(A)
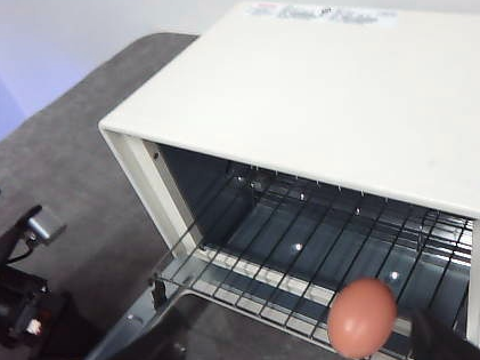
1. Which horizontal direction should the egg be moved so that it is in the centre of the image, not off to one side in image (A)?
Left.
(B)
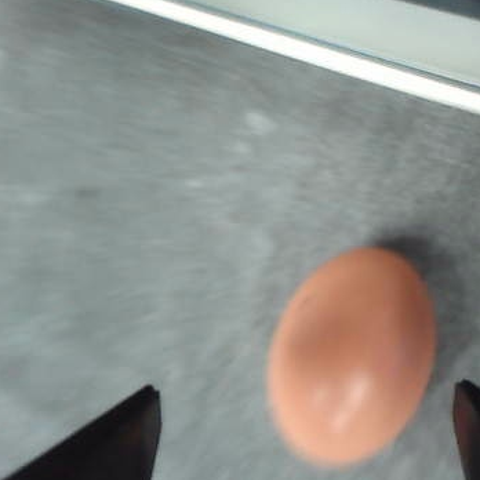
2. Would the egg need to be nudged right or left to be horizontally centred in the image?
Left.
